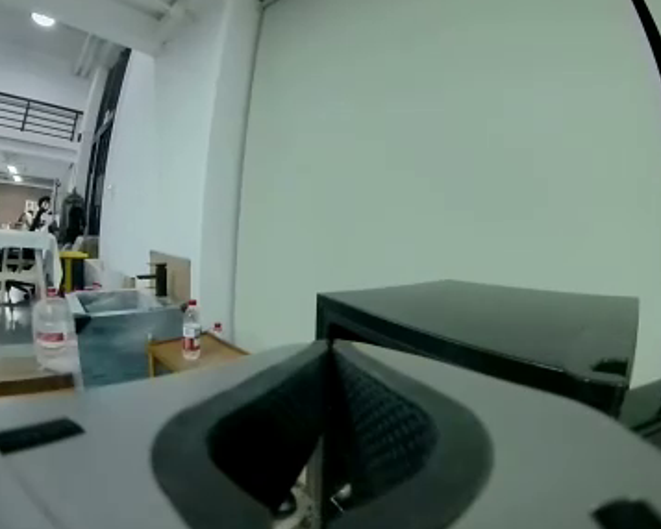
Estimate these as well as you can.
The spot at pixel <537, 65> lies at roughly 62 centimeters from the camera.
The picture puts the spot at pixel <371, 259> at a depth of 104 centimeters.
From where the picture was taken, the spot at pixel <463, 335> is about 26 centimeters away.
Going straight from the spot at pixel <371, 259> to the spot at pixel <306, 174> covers 48 centimeters.
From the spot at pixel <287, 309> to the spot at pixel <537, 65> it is 136 centimeters.
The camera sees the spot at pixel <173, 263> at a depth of 148 centimeters.
